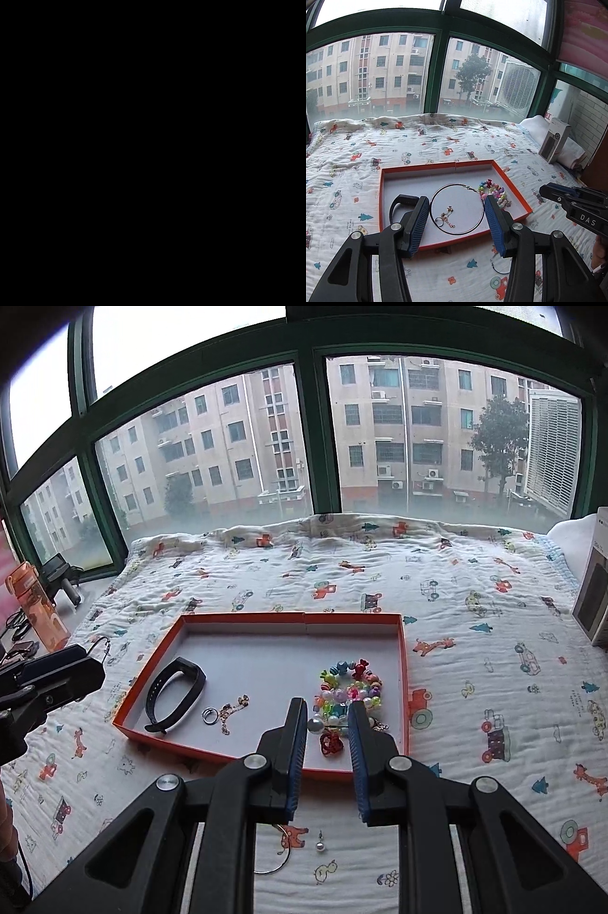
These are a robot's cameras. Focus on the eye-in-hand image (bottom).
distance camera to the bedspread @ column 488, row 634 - 30.2cm.
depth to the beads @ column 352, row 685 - 27.5cm.
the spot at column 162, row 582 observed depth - 54.4cm.
